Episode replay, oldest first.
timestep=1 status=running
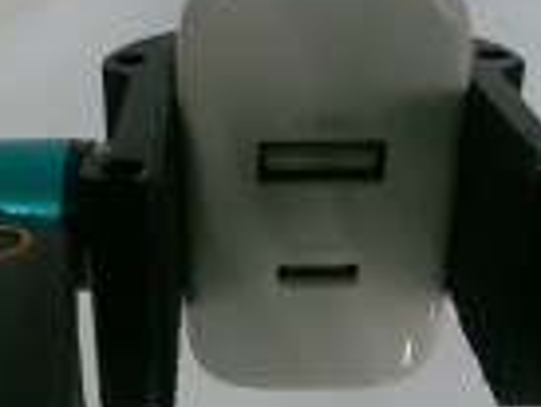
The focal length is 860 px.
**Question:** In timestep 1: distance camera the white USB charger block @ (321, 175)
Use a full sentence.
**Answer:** Judging by eye, the white USB charger block @ (321, 175) is 9.8cm from the camera.

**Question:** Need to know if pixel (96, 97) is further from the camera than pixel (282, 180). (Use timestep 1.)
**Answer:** Yes.

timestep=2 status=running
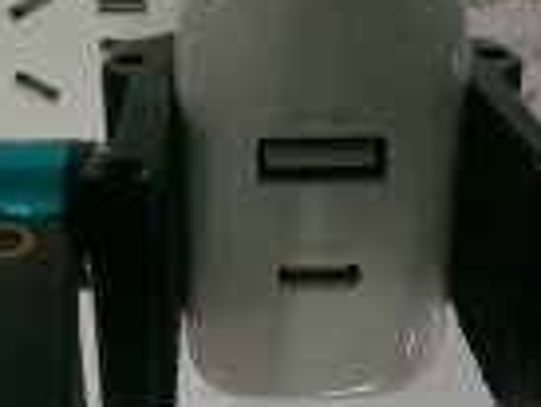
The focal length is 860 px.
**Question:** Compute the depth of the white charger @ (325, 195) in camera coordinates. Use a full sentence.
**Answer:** The distance between the lens and the white charger @ (325, 195) is 9.8cm.

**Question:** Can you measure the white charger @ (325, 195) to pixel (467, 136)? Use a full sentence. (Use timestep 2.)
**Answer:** Between the white charger @ (325, 195) and pixel (467, 136), the distance is 1.8cm.

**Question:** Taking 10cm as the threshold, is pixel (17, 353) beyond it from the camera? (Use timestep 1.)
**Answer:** No.

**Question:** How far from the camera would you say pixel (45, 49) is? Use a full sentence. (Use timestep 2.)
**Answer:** The camera is separated from pixel (45, 49) by 13.5cm.

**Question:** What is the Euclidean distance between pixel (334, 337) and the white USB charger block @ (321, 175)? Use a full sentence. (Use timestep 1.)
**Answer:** The actual distance between pixel (334, 337) and the white USB charger block @ (321, 175) is close to 2.4cm.

